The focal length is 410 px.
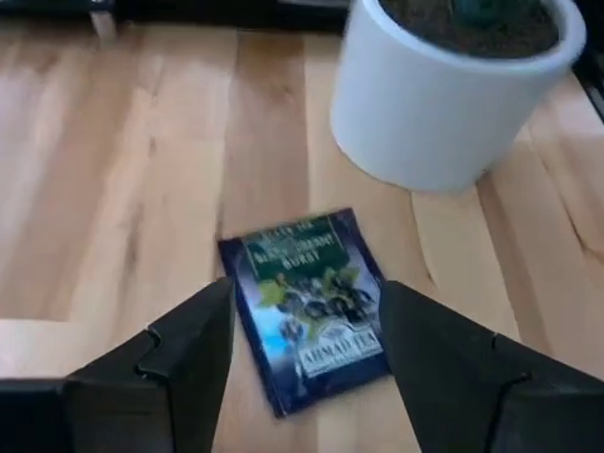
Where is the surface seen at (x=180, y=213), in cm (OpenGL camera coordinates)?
(-5.7, 0.6, -18.9)

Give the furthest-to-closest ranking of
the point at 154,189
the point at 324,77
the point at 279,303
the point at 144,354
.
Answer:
1. the point at 324,77
2. the point at 154,189
3. the point at 279,303
4. the point at 144,354

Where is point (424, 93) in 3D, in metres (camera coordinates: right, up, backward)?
(0.048, 0.052, -0.164)

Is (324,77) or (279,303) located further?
(324,77)

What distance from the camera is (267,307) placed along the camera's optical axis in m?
0.17

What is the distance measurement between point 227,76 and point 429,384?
0.706 ft

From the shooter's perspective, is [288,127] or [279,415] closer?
[279,415]

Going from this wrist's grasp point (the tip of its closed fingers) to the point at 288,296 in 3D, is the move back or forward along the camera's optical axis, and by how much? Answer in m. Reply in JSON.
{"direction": "forward", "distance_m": 0.059}

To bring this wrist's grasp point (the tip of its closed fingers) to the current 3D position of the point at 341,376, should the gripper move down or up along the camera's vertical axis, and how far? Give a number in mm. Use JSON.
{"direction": "down", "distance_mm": 37}

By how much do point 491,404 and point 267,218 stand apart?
140mm

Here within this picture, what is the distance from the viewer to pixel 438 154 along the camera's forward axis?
7.44 inches

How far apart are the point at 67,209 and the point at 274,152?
105 millimetres

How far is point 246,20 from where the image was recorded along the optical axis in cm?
26.4

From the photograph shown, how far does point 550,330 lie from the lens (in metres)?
0.18

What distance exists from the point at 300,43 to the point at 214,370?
0.792 ft

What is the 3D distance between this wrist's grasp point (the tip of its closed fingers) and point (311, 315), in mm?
58

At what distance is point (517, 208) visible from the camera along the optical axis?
8.34 inches

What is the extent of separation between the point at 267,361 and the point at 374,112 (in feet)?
0.39

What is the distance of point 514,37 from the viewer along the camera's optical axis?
6.48 inches

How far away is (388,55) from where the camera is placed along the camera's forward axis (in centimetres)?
16.3

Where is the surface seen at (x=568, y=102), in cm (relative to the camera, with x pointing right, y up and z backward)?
(16.6, 7.7, -26.2)

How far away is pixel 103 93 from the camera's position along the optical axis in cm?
22.6

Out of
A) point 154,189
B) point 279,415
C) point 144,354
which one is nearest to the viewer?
point 144,354

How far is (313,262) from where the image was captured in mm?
179

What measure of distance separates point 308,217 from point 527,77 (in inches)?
4.00

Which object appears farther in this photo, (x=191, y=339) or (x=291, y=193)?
(x=291, y=193)

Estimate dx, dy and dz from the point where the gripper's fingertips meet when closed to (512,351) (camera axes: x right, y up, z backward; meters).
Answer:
(0.031, -0.001, 0.040)
